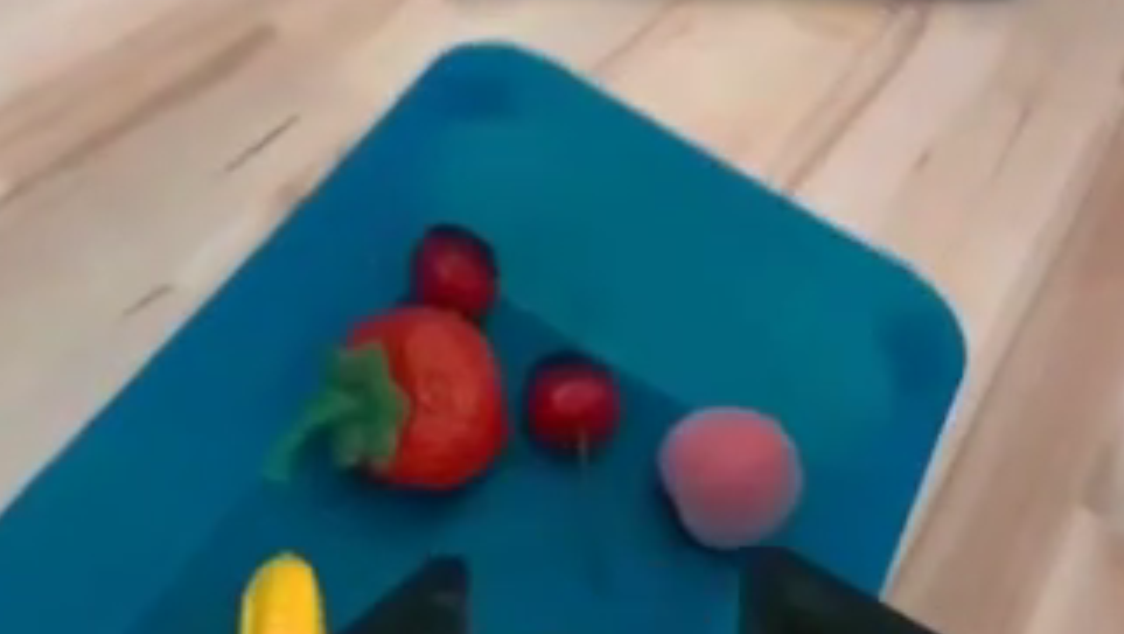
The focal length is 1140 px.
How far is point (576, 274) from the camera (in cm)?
27.6
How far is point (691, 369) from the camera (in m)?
0.277
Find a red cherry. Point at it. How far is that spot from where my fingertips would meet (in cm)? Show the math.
Where the fingertips would meet: pixel (603, 601), depth ~ 11.0 cm
Red cherry: pixel (569, 387), depth ~ 26.1 cm
Ahead = object depth - fingertip depth = 26.1 - 11.0 = 15.1 cm
Right of the fingertips ~ 0.6 cm
Down from the fingertips ~ -2.3 cm
Distance = sqrt(ahead**2 + right**2 + down**2) = sqrt(15.1**2 + 0.6**2 + (-2.3)**2) = 15.3 cm
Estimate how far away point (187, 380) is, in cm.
19.9
